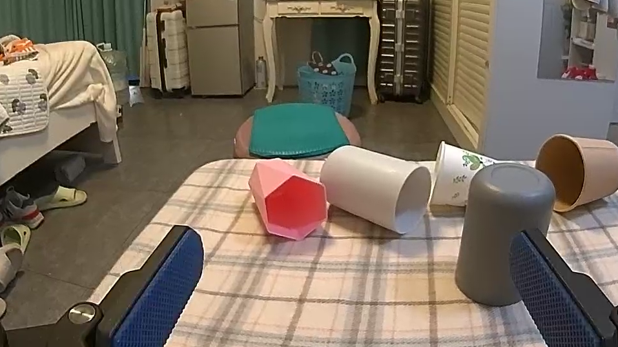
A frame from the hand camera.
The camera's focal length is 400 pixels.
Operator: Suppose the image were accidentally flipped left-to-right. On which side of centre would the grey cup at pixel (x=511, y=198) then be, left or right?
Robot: Left.
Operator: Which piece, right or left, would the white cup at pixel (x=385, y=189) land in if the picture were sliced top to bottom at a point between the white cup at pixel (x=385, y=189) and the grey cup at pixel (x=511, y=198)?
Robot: Left.
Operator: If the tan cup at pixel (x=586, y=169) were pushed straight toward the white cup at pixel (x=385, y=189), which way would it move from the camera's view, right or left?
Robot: Left.
